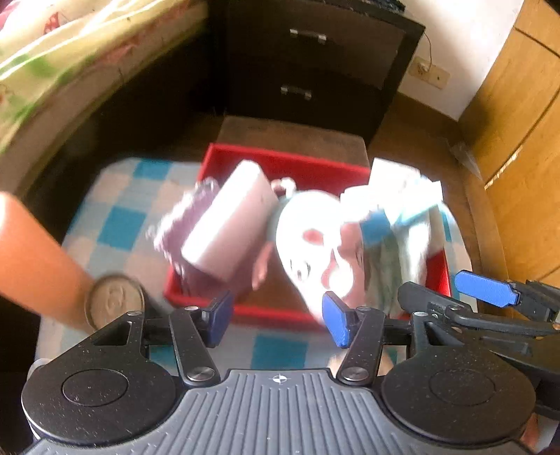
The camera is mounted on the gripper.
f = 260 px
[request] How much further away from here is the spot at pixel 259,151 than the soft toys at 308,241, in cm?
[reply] 10.5 centimetres
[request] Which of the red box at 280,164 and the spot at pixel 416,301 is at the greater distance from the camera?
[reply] the red box at 280,164
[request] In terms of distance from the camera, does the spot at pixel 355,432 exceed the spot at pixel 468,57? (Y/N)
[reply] N
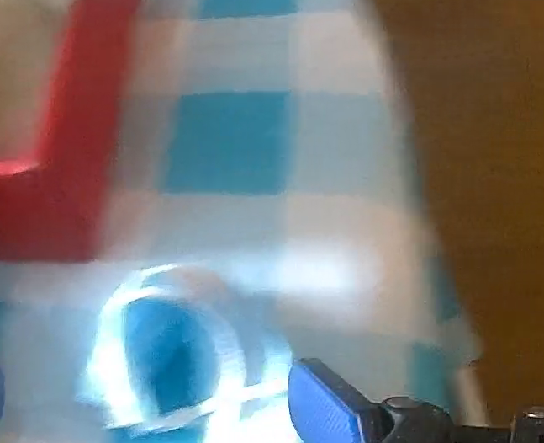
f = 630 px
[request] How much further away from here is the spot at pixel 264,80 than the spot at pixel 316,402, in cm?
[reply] 18.4 centimetres
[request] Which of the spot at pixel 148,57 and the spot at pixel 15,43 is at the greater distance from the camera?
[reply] the spot at pixel 148,57
